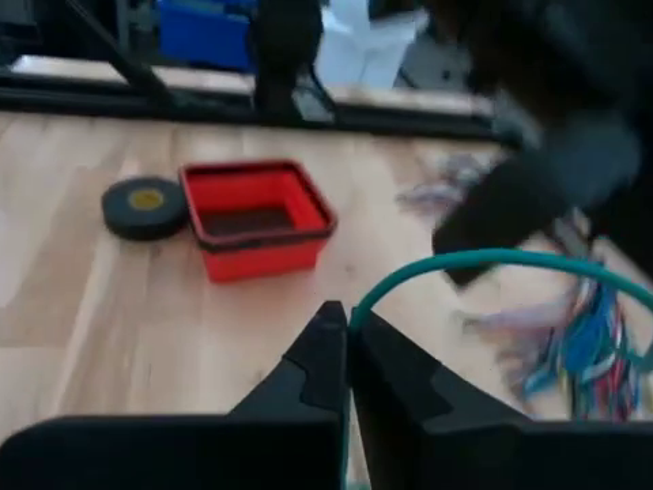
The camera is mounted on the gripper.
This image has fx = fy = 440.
Question: Pixel 15,108 — depth? Give it in millimetres. Number only.
Answer: 503

Question: the depth at pixel 393,458? Give it in millimetres. Number only.
Answer: 69

Question: At what distance from the camera does pixel 570,157 appear? Give it in millimetres. Number only.
Answer: 103

Question: Between pixel 15,108 and pixel 252,217, what's the distance? Give it in millimetres. Number only.
Answer: 337

Question: What's the straight distance from pixel 393,458 over to pixel 434,336? Give it in millimetres. Number only.
Answer: 298

Question: Is pixel 252,217 at a shallower depth than pixel 434,336? (Y/N)
Answer: N

Question: I'd like the distance from the camera to pixel 404,45. Give it in millimetres. Number only.
Answer: 1848

Question: I need the actual distance from pixel 570,157 to pixel 404,45, not the on-screen one. Give it in millimetres. Number only.
Answer: 1943

